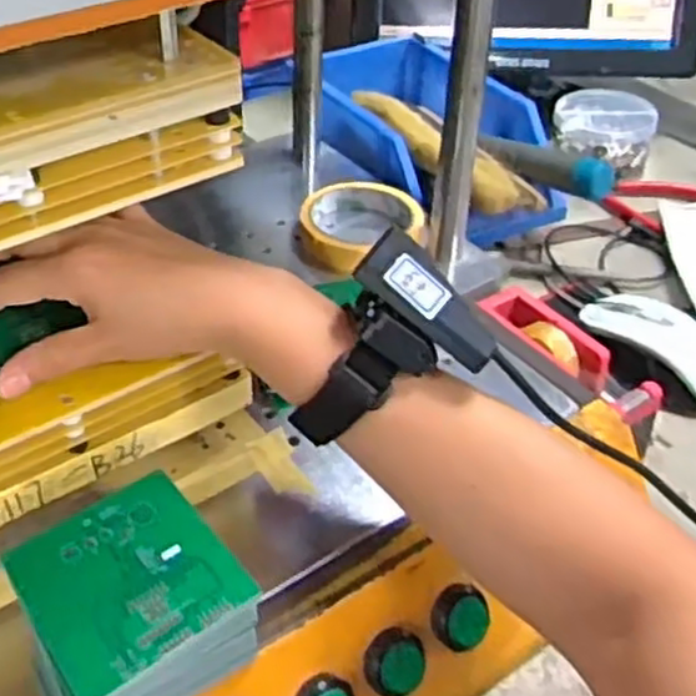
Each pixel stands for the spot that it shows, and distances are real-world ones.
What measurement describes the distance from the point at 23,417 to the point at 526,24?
709 millimetres

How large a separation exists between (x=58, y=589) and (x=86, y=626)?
22 mm

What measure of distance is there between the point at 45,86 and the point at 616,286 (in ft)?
1.825

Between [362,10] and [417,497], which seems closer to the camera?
[417,497]

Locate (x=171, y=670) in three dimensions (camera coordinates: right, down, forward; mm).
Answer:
(-73, 127, 375)

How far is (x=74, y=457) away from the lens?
434mm

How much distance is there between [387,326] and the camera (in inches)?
15.52

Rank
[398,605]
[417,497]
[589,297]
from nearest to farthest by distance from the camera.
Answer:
[417,497] → [398,605] → [589,297]

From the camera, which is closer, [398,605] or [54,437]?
[54,437]

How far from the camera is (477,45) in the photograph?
54.2cm

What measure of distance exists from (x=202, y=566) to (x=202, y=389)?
105 mm

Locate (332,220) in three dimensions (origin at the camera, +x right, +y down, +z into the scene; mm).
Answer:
(-13, -101, 682)

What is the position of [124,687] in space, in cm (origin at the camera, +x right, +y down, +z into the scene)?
(-8.8, 12.9, 35.9)

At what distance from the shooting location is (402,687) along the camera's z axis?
18.20 inches

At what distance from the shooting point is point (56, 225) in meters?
0.358

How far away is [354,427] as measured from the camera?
1.357 feet

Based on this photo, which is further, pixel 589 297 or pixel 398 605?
pixel 589 297

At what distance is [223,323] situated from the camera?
407 mm

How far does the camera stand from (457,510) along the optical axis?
1.337 ft

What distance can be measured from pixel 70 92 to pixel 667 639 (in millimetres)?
314

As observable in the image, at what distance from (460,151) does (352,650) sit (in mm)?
319

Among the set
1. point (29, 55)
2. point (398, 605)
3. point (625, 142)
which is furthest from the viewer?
point (625, 142)

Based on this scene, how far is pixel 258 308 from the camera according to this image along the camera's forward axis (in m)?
0.406
